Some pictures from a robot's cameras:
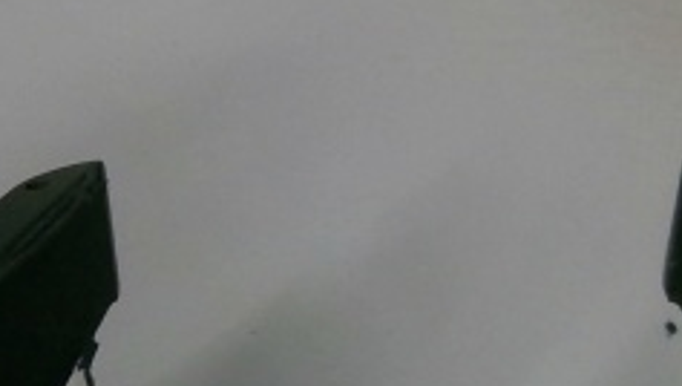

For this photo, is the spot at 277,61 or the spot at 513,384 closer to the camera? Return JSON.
{"result": "spot at 513,384"}
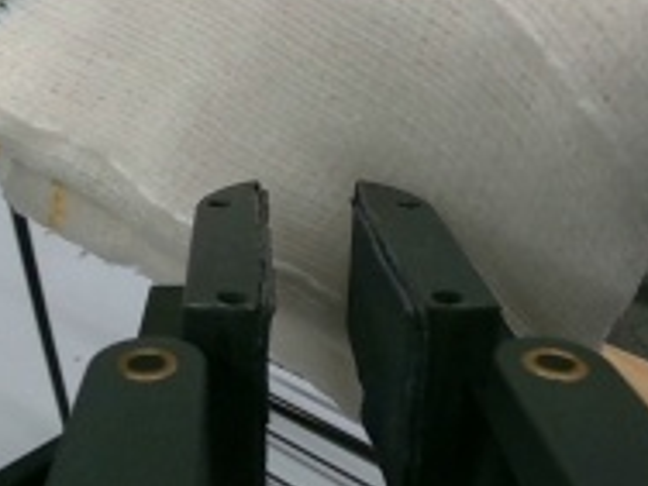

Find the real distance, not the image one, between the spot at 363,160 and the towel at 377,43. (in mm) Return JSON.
{"result_mm": 18}
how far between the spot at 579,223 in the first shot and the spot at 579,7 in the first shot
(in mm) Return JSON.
{"result_mm": 92}
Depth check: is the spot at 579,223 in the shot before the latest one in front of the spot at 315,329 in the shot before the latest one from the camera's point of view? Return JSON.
{"result": false}
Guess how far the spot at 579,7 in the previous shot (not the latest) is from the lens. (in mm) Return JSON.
{"result_mm": 220}
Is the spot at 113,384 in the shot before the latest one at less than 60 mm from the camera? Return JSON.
{"result": false}
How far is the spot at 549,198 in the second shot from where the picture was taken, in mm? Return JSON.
{"result_mm": 109}
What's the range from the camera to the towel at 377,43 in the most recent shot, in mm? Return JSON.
{"result_mm": 108}
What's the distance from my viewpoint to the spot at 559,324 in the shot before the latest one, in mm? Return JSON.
{"result_mm": 154}
